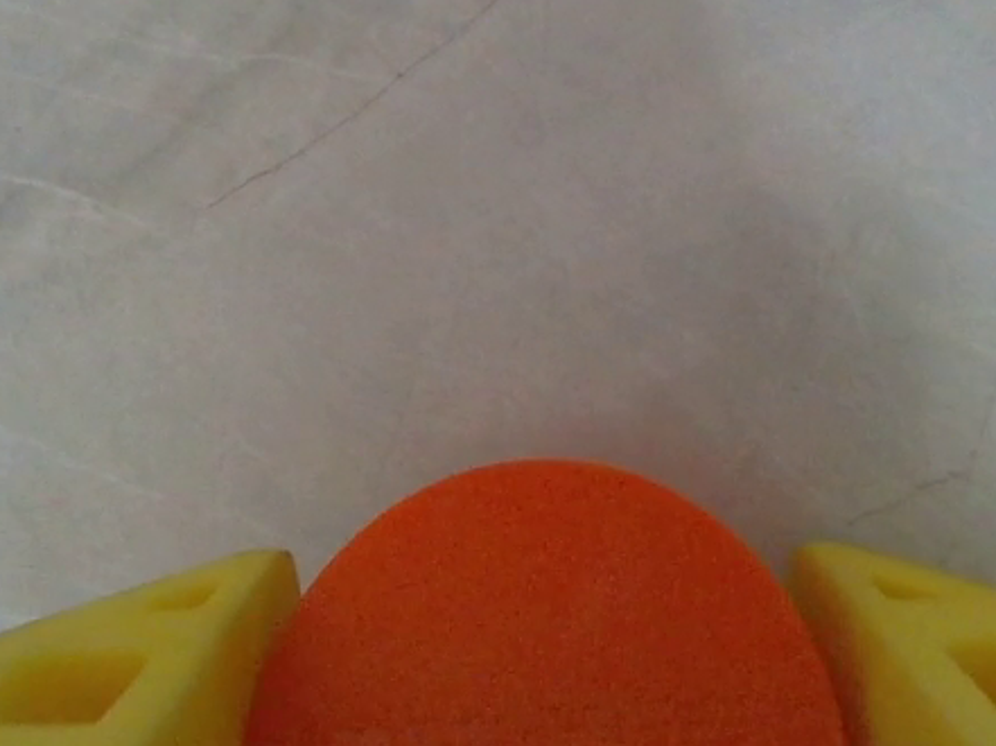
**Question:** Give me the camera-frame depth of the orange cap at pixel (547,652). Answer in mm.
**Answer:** 73

